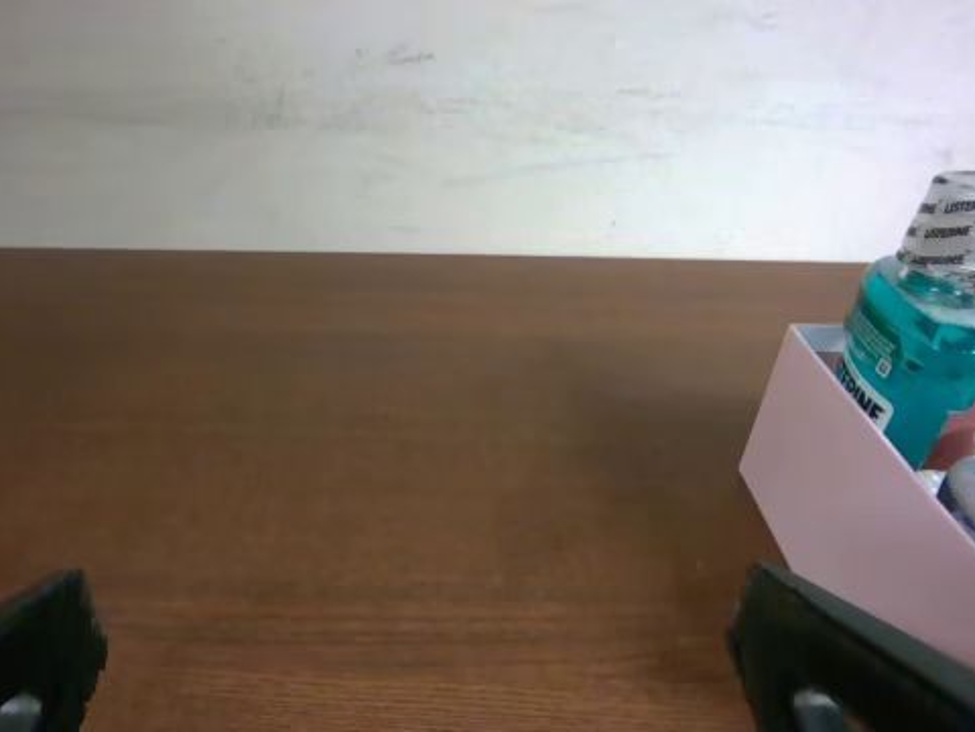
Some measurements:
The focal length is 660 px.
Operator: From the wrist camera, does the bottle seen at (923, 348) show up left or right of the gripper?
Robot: Right, no doubt.
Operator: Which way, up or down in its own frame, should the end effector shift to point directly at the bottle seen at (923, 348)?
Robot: The gripper should go down.
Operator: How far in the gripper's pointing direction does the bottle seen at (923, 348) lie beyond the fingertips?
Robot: 14.7 centimeters forward.
